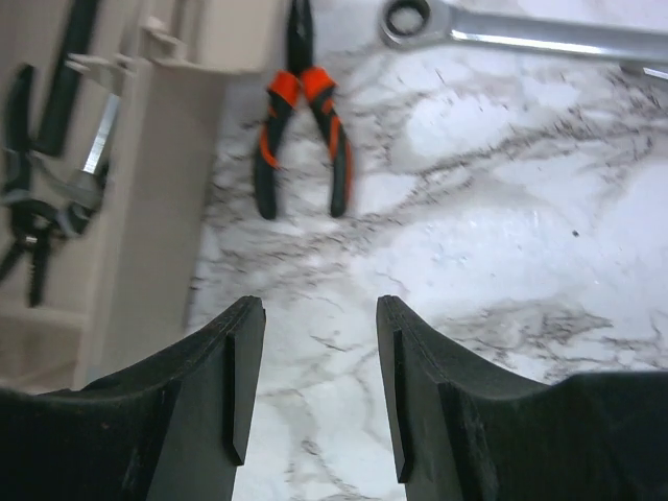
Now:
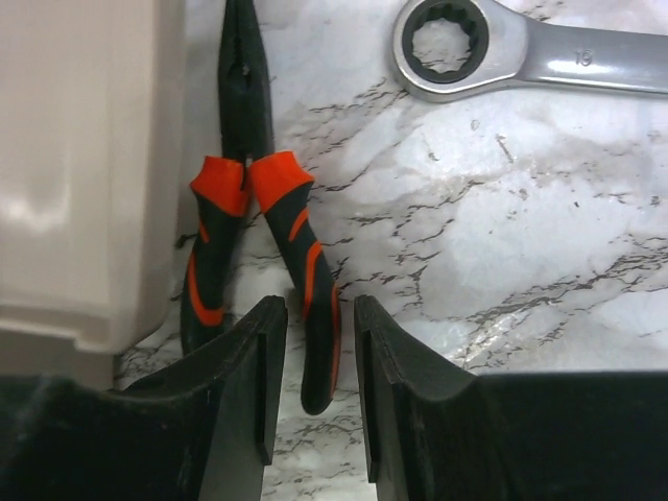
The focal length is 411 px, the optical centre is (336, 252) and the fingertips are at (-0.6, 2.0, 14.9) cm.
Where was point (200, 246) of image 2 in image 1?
[271, 120]
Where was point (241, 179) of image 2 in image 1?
[295, 84]
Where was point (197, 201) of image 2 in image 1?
[270, 96]
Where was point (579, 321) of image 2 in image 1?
[482, 177]
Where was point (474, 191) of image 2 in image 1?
[422, 100]
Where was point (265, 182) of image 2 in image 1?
[311, 82]
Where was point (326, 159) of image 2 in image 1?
[340, 79]
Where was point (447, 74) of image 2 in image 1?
[409, 34]
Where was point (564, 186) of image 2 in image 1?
[473, 99]
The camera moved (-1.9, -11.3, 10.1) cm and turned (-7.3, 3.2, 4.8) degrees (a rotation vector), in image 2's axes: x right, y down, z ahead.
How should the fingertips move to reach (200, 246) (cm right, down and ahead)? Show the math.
Same point in image 1: (271, 120)
Lens distortion: small
Corrected for the turn = (271, 120) rotated by (7.3, -3.2, -4.8) degrees = (229, 65)
Shift in y = 65 - 246 = -181 px
Pixels from centre = 65 - 252 = -187 px
Depth = (focal length · move down - pixels from centre · move ahead) / shift = (411 · (-11.3) - (-187) · 10.1) / (-181) = (-4644.3 - (-1888.7)) / (-181) = -2755.6 / (-181) = 15.2 cm
Right of the camera = (x - centre x) · depth / focal length = (200 - 336) · 15.2 / 411 = -5.0 cm
Down from the camera = (y - centre y) · depth / focal length = (246 - 252) · 15.2 / 411 = -0.2 cm
Offset = (right, down, depth) - fingertips = (-5.0, -0.2, 15.2) - (-0.6, 2.0, 14.9) = (-4.4, -2.2, 0.3) cm
Between the fingers? no
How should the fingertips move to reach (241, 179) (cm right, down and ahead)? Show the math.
Same point in image 1: (295, 84)
Lens distortion: small
Corrected for the turn = (295, 84) rotated by (7.3, -3.2, -4.8) degrees = (251, 23)
Shift in y = 23 - 179 = -156 px
Pixels from centre = 23 - 252 = -229 px
Depth = (focal length · move down - pixels from centre · move ahead) / shift = (411 · (-11.3) - (-229) · 10.1) / (-156) = (-4644.3 - (-2312.9)) / (-156) = -2331.4 / (-156) = 14.9 cm
Right of the camera = (x - centre x) · depth / focal length = (241 - 336) · 14.9 / 411 = -3.4 cm
Down from the camera = (y - centre y) · depth / focal length = (179 - 252) · 14.9 / 411 = -2.6 cm
Offset = (right, down, depth) - fingertips = (-3.4, -2.6, 14.9) - (-0.6, 2.0, 14.9) = (-2.8, -4.6, 0.0) cm
Between the fingers? no
